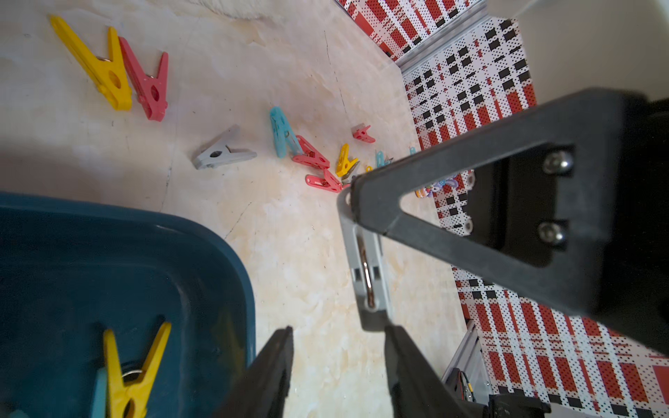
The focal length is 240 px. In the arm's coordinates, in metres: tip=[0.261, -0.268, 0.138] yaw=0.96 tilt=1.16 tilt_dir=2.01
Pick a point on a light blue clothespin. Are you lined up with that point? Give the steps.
Light blue clothespin: pixel (284, 137)
Spot straight below the gripper: (257, 336)
Error right in the image ≈ 0.035 m
Error up in the image ≈ 0.184 m
Image right, in the arm's axes = (cos(yaw), sin(yaw)) = (cos(0.96), sin(0.96)) = (0.574, 0.819)
Image up, in the arm's axes = (-sin(yaw), cos(yaw)) = (-0.819, 0.574)
Move = error right · image right + error up · image up = 0.035 · (0.574, 0.819) + 0.184 · (-0.819, 0.574) = (-0.131, 0.134) m
Target = tip + move = (0.261, -0.268) + (-0.131, 0.134) = (0.130, -0.134) m
Length of the move = √((-0.131)² + 0.134²) = 0.187 m
Lined up (within 0.02 m)? 0.187 ≥ 0.02, so no
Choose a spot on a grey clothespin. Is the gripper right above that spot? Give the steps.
Grey clothespin: pixel (219, 154)
Spot straight below the gripper: (257, 336)
Error right in the image ≈ -0.024 m
Error up in the image ≈ 0.131 m
Image right, in the arm's axes = (cos(yaw), sin(yaw)) = (cos(0.96), sin(0.96)) = (0.574, 0.819)
Image up, in the arm's axes = (-sin(yaw), cos(yaw)) = (-0.819, 0.574)
Move = error right · image right + error up · image up = -0.024 · (0.574, 0.819) + 0.131 · (-0.819, 0.574) = (-0.121, 0.056) m
Target = tip + move = (0.261, -0.268) + (-0.121, 0.056) = (0.140, -0.212) m
Length of the move = √((-0.121)² + 0.056²) = 0.133 m
Lined up (within 0.02 m)? 0.133 ≥ 0.02, so no
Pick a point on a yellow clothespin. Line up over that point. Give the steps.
Yellow clothespin: pixel (105, 71)
Spot straight below the gripper: (257, 336)
Error right in the image ≈ -0.104 m
Error up in the image ≈ 0.145 m
Image right, in the arm's axes = (cos(yaw), sin(yaw)) = (cos(0.96), sin(0.96)) = (0.574, 0.819)
Image up, in the arm's axes = (-sin(yaw), cos(yaw)) = (-0.819, 0.574)
Move = error right · image right + error up · image up = -0.104 · (0.574, 0.819) + 0.145 · (-0.819, 0.574) = (-0.178, -0.002) m
Target = tip + move = (0.261, -0.268) + (-0.178, -0.002) = (0.083, -0.270) m
Length of the move = √((-0.178)² + (-0.002)²) = 0.178 m
Lined up already (within 0.02 m)? 0.178 ≥ 0.02, so no
